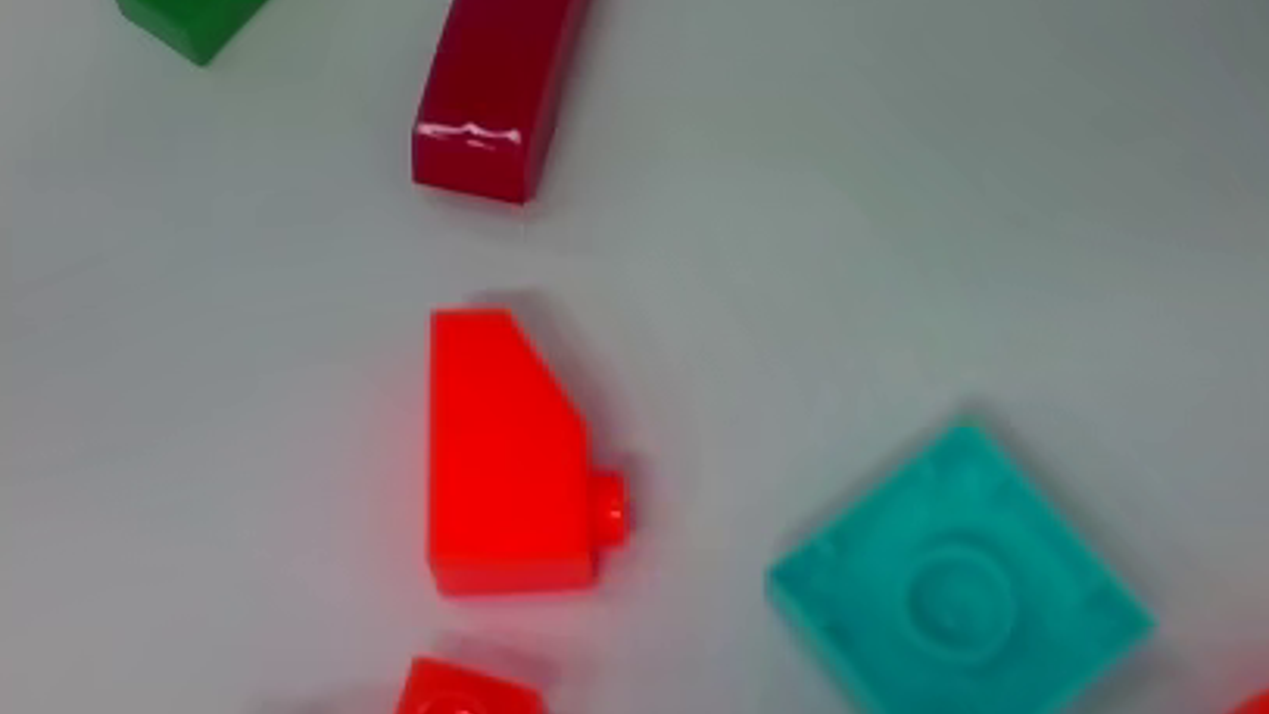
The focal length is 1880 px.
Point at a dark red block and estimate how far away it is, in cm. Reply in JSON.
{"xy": [481, 129], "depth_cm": 24.3}
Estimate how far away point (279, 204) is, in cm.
25.3
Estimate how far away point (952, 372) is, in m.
0.239
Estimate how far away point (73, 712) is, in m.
0.223
